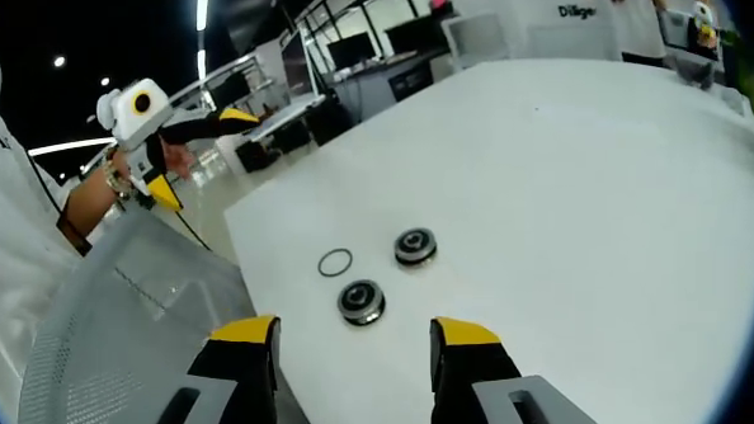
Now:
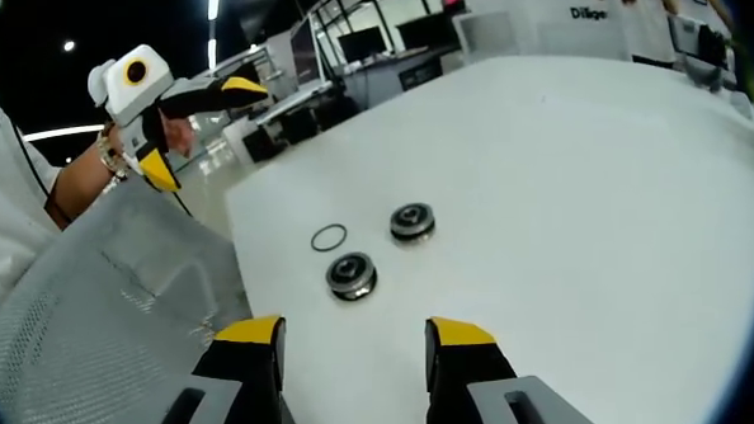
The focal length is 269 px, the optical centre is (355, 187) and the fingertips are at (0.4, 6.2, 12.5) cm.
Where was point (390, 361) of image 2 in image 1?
[397, 379]
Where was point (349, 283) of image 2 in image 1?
[360, 310]
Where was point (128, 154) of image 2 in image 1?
[136, 177]
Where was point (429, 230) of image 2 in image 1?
[432, 254]
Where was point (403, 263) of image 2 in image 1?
[409, 288]
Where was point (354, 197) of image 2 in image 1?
[356, 218]
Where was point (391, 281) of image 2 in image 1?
[399, 305]
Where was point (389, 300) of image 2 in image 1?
[397, 323]
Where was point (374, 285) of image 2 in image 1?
[383, 310]
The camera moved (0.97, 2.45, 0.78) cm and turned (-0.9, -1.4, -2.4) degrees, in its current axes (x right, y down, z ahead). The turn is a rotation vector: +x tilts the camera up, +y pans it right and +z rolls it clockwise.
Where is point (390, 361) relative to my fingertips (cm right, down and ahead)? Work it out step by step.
Match in image 1: (397, 379)
Lens distortion: too large to triangulate
Depth by eye ≈ 15.2 cm
Right of the camera ≈ 2.4 cm
Down from the camera ≈ 11.7 cm
Offset = (right, down, depth) − fingertips = (2.4, 11.7, 15.2) − (0.4, 6.2, 12.5) = (2.0, 5.5, 2.7) cm
Would closing now pinch that exact spot? no
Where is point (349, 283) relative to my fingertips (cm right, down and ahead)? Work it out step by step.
Match in image 1: (360, 310)
Lens distortion: too large to triangulate
Depth by eye ≈ 20.6 cm
Right of the camera ≈ -0.4 cm
Down from the camera ≈ 7.7 cm
Offset = (right, down, depth) − fingertips = (-0.4, 7.7, 20.6) − (0.4, 6.2, 12.5) = (-0.8, 1.5, 8.1) cm
Would closing now pinch that exact spot? no
